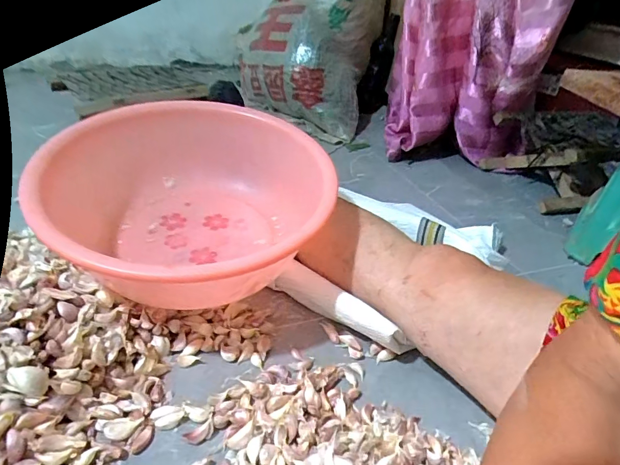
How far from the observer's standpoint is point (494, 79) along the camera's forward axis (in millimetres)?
828

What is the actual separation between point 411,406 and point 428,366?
0.066 metres

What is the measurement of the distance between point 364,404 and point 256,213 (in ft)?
1.052

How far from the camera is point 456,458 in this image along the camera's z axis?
40.0 cm

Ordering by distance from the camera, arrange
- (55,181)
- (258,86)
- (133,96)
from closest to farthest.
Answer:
(55,181)
(133,96)
(258,86)

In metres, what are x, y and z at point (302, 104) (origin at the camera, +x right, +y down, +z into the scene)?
(-0.018, -0.315, 1.006)

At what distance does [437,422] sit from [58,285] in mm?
448

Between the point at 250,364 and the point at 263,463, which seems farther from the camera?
the point at 250,364

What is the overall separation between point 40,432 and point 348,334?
0.340 metres

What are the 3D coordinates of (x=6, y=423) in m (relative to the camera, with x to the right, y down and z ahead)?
(-0.265, 0.167, 0.357)

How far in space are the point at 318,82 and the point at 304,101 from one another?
5.6 cm

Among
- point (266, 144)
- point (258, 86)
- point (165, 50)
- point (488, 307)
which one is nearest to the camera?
point (488, 307)

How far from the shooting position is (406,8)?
0.811 metres

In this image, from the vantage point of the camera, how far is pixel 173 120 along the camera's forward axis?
2.007 feet

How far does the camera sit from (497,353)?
409 millimetres

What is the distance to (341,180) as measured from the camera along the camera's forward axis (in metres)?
0.880

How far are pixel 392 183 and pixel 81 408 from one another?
27.34 inches

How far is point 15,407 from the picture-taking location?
1.232 feet

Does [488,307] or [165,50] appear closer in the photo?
[488,307]

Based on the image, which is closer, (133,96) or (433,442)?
(433,442)

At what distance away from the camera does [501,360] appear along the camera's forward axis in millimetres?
408

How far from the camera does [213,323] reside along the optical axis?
0.521m

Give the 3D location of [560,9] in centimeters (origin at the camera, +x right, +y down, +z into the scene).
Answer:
(45.4, -40.3, 73.9)
